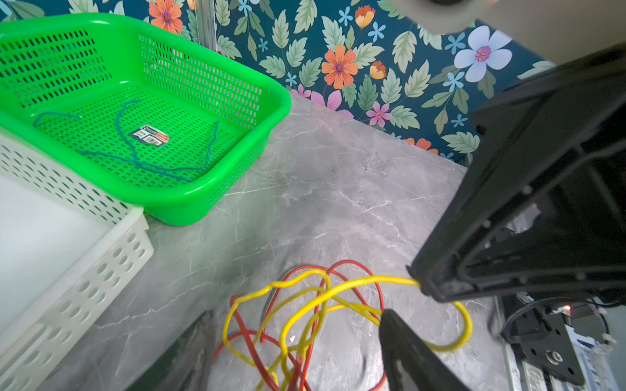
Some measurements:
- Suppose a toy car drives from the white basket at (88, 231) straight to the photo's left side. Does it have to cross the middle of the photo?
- No
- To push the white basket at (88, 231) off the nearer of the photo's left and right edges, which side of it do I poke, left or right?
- Right
